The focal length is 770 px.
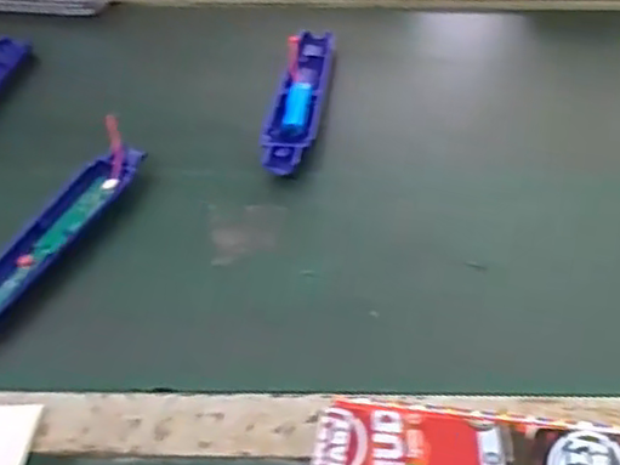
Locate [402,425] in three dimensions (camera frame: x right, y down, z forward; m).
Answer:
(0.054, 0.107, 0.450)

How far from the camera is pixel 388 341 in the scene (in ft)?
1.762

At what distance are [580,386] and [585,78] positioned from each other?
0.265 metres

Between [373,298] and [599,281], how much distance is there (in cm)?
16.4

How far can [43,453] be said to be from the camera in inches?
19.69

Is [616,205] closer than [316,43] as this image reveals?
Yes

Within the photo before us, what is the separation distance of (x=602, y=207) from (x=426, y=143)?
0.478ft

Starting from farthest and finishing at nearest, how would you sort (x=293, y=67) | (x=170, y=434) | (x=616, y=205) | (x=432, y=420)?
(x=293, y=67), (x=616, y=205), (x=170, y=434), (x=432, y=420)

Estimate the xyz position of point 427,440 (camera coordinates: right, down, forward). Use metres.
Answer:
(0.067, 0.114, 0.443)

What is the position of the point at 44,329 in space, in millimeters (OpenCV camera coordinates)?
(-171, 61, 576)

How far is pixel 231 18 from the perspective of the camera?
0.757m

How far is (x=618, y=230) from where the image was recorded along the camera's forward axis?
0.545m

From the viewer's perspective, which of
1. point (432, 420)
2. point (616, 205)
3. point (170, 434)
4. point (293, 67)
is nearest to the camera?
point (432, 420)

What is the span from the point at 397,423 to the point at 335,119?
0.970 feet

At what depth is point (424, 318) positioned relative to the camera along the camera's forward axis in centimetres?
53.9

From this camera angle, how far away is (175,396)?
0.507m

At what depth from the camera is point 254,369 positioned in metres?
0.541

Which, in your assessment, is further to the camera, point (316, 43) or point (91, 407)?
point (316, 43)

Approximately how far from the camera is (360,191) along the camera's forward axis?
0.585 metres

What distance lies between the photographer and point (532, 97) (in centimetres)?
61.5

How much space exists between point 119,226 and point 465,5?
0.363m

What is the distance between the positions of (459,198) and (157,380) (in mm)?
237

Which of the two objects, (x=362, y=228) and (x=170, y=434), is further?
(x=362, y=228)
